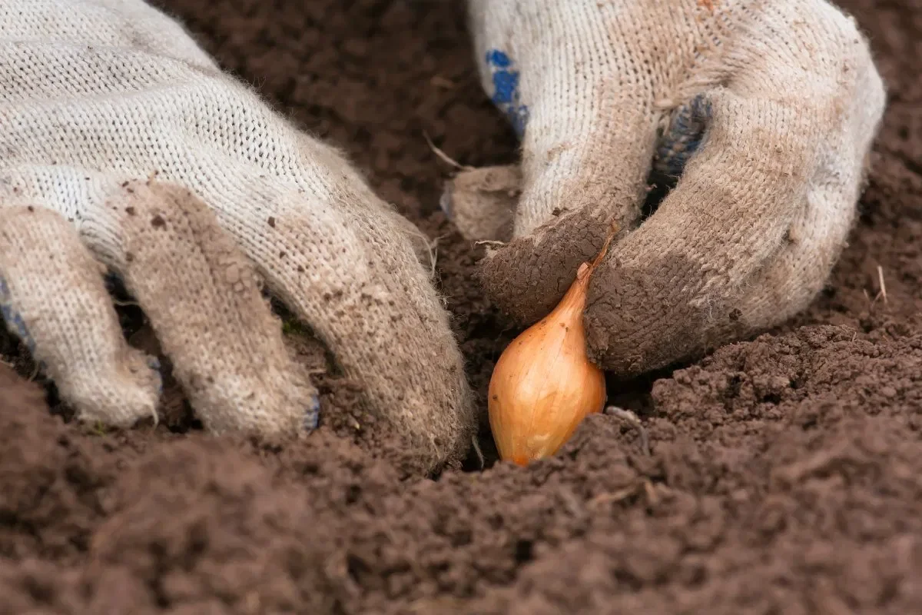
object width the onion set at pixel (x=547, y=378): 2.1 cm
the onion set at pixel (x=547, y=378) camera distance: 24.3 cm
